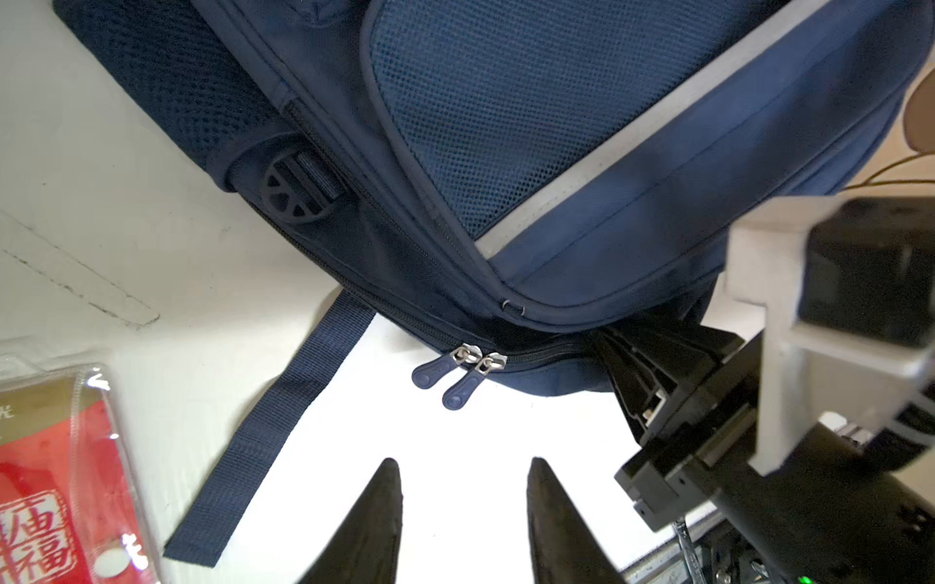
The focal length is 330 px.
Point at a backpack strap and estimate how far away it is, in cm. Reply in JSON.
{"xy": [196, 544], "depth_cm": 16.3}
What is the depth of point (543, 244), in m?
0.13
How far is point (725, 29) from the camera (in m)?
0.13
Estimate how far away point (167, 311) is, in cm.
16.1
